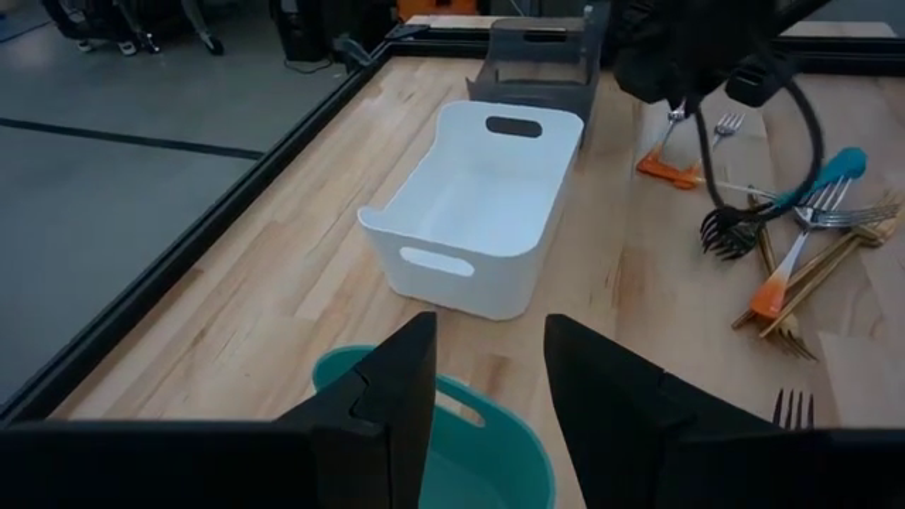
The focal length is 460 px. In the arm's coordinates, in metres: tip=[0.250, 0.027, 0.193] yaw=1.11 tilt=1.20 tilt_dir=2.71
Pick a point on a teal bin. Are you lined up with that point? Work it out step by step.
Teal bin: at (488, 471)
Going straight down, the gripper lands: below the picture
Gap right in the picture: about -0.004 m
Gap up in the picture: about 0.046 m
Picture right, in the arm's axes = (cos(yaw), sin(yaw)) = (cos(1.11), sin(1.11)) = (0.445, 0.896)
Picture up, in the arm's axes = (-sin(yaw), cos(yaw)) = (-0.896, 0.445)
Move = gap right * picture right + gap up * picture up = -0.004 * (0.445, 0.896) + 0.046 * (-0.896, 0.445) = (-0.043, 0.017) m
Goal = tip + move = (0.250, 0.027) + (-0.043, 0.017) = (0.207, 0.044) m
Distance to move = sqrt((-0.043)^2 + 0.017^2) = 0.046 m
Lined up (within 0.02 m)? 0.046 >= 0.02, so no
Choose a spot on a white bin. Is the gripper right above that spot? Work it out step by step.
White bin: at (460, 232)
Going straight down, the gripper lands: below the picture
Gap right in the picture: about -0.020 m
Gap up in the picture: about 0.272 m
Picture right, in the arm's axes = (cos(yaw), sin(yaw)) = (cos(1.11), sin(1.11)) = (0.445, 0.896)
Picture up, in the arm's axes = (-sin(yaw), cos(yaw)) = (-0.896, 0.445)
Move = gap right * picture right + gap up * picture up = -0.020 * (0.445, 0.896) + 0.272 * (-0.896, 0.445) = (-0.253, 0.103) m
Goal = tip + move = (0.250, 0.027) + (-0.253, 0.103) = (-0.003, 0.130) m
Distance to move = sqrt((-0.253)^2 + 0.103^2) = 0.273 m
Lined up (within 0.02 m)? 0.273 >= 0.02, so no
